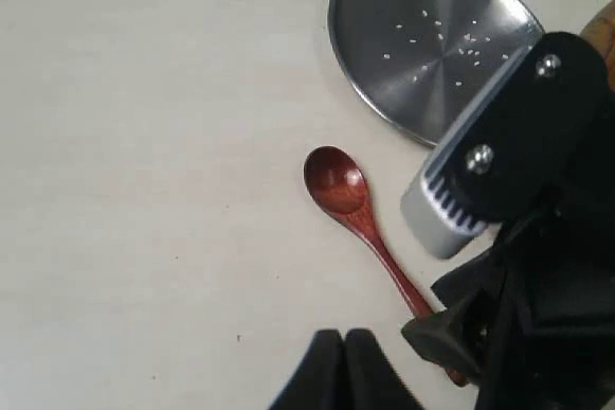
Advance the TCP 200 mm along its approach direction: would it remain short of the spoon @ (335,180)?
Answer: yes
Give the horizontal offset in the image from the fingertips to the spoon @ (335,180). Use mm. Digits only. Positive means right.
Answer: -3
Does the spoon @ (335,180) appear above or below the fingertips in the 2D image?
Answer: above
